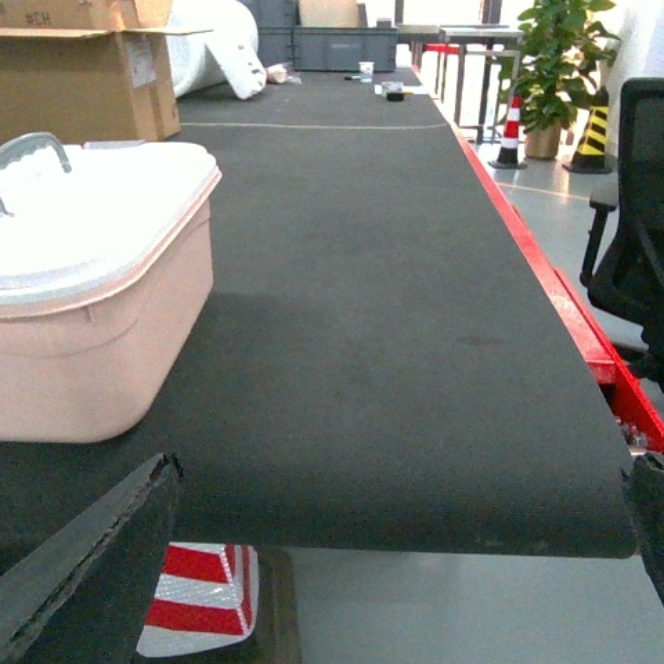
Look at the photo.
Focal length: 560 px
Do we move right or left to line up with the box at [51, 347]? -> left
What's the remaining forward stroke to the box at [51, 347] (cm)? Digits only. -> 23.5
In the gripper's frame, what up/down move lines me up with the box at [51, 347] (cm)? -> down 11.2
